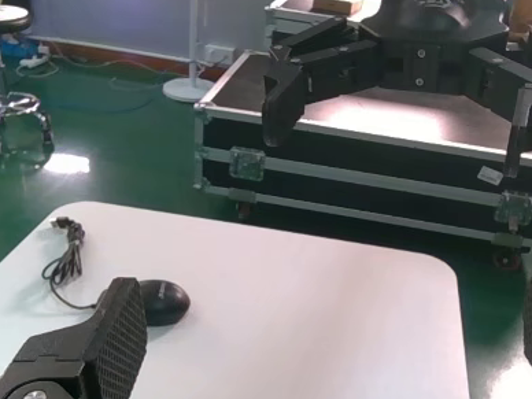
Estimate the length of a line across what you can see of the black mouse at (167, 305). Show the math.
Actual span ≈ 5.2 cm
Edges: (162, 280), (171, 324)
Span in pixels = √((171 - 162)² + (324 - 280)²) = 45 px
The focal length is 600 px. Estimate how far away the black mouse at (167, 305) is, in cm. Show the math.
Distance from the camera = focal length · actual span / span in pixels = 600 · 5.2 / 45 = 69.3 cm
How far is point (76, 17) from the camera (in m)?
3.60
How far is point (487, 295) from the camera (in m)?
2.03
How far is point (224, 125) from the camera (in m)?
1.95
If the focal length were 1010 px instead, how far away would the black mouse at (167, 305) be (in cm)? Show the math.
Distance from the camera = focal length · actual span / span in pixels = 1010 · 5.2 / 45 = 116.7 cm
